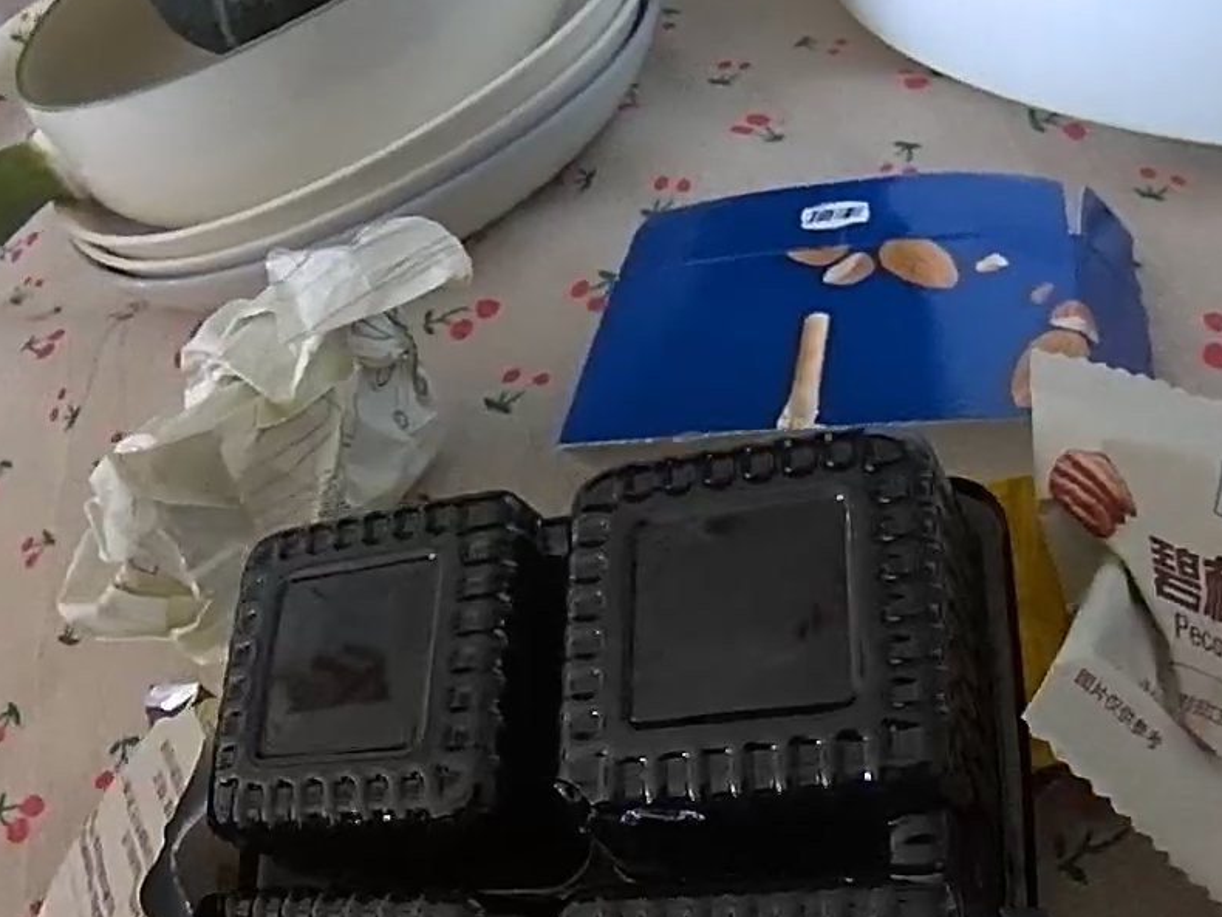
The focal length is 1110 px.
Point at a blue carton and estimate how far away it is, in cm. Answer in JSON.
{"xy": [935, 283], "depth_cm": 18.5}
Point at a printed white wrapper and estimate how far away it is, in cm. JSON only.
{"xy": [1219, 695], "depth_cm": 14.0}
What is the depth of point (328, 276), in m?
0.17
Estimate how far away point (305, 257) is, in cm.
17.6
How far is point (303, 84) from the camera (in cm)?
20.1
